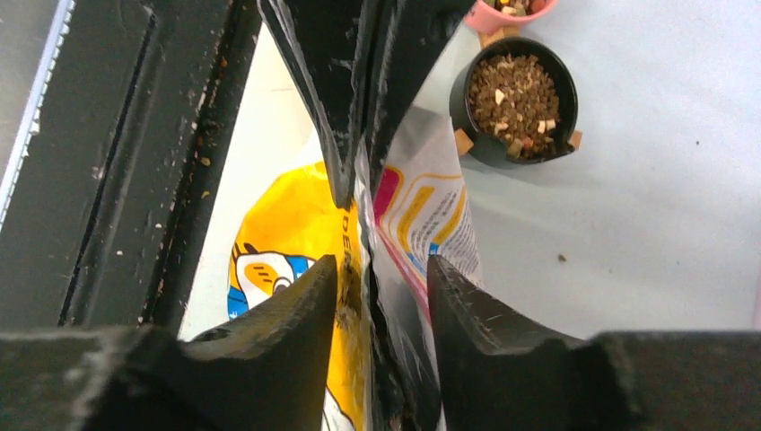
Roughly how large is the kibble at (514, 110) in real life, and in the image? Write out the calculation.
True span ≈ 10.4 cm
Edge pixels: (514, 57), (514, 157)
Span in the image = 157 - 57 = 100 px
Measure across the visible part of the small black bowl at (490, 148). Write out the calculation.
True span ≈ 13.2 cm
Edge pixels: (450, 106), (576, 95)
Span in the image = sqrt((576 - 450)^2 + (106 - 95)^2) = 126 px
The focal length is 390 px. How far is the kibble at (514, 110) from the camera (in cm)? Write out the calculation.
Depth = focal length * true span / span in the image = 390 * 10.4 / 100 = 40.6 cm
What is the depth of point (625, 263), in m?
0.474
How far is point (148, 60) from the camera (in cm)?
34.2
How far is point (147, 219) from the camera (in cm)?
34.0
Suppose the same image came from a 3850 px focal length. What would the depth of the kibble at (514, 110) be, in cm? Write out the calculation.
Depth = focal length * true span / span in the image = 3850 * 10.4 / 100 = 400.4 cm
